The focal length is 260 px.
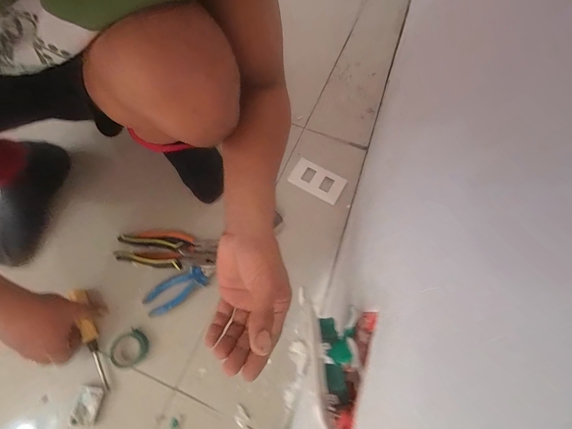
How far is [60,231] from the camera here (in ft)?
1.80

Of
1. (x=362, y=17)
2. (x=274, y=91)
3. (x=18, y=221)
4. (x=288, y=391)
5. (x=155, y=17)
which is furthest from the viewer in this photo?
(x=362, y=17)

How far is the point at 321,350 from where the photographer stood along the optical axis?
0.47m

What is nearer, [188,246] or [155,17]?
[155,17]

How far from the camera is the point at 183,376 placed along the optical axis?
465mm

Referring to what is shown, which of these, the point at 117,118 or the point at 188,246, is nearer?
the point at 117,118

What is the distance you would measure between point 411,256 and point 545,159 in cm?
26.1

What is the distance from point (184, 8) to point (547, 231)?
32.6cm

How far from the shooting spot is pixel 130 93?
221 millimetres

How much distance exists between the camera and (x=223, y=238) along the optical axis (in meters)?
0.30

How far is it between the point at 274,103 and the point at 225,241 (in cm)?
18.7

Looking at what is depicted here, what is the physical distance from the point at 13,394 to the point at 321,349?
5.844ft

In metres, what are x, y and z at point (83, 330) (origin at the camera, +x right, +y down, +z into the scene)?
(-0.355, 0.204, 0.465)

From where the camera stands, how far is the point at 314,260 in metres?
0.65

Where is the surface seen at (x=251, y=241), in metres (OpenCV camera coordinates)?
(-0.037, 0.030, 0.290)

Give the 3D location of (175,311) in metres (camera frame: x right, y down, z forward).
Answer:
(-0.217, 0.191, 0.521)

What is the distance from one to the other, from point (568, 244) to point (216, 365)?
1.652 feet

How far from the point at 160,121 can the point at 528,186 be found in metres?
0.31

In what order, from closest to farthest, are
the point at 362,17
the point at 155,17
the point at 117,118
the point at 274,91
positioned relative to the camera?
1. the point at 155,17
2. the point at 117,118
3. the point at 274,91
4. the point at 362,17

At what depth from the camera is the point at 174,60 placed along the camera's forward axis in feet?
0.69

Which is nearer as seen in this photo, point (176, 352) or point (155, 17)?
point (155, 17)

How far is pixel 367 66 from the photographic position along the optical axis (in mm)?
734

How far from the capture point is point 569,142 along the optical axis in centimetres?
13.5
